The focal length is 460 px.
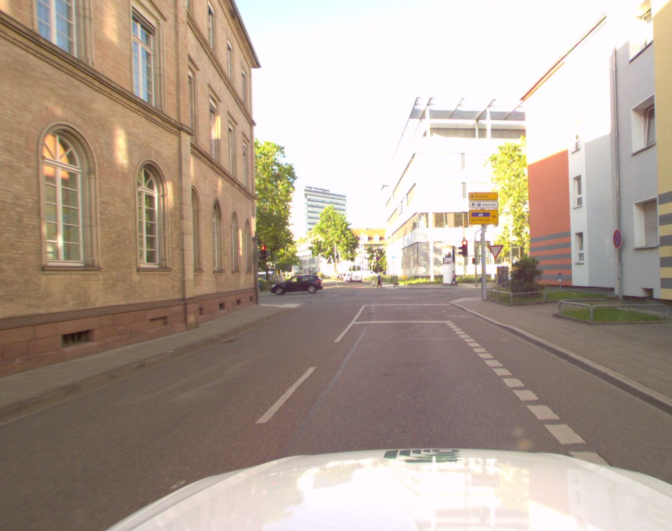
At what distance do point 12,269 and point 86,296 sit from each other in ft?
6.00

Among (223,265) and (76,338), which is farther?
(223,265)

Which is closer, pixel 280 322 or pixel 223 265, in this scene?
pixel 280 322

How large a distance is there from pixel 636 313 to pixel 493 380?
7.76 meters

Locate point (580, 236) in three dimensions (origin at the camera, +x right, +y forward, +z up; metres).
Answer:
(12.44, 21.70, 1.47)

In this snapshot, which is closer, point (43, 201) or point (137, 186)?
point (43, 201)

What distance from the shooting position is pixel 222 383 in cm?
728

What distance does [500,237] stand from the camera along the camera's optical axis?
153 ft

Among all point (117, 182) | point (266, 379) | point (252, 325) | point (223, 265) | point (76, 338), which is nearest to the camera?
point (266, 379)

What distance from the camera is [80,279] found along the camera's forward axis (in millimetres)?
10635

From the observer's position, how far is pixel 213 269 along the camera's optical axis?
61.7 ft

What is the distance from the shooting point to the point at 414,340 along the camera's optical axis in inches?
408

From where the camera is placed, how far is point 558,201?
76.9 feet

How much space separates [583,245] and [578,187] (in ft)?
9.91

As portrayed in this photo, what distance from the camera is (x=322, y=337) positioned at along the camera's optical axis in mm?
11838

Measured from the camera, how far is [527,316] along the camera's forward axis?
551 inches

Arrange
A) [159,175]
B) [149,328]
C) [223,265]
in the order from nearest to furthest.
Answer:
1. [149,328]
2. [159,175]
3. [223,265]

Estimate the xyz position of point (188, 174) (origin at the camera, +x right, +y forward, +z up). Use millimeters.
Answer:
(-4265, 15071, 2720)

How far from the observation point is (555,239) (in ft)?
78.3

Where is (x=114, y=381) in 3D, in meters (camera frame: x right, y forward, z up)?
(-3.57, 8.43, -1.92)

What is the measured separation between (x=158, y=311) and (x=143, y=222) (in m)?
2.35

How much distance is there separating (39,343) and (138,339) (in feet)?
9.54

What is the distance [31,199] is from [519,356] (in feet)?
30.4
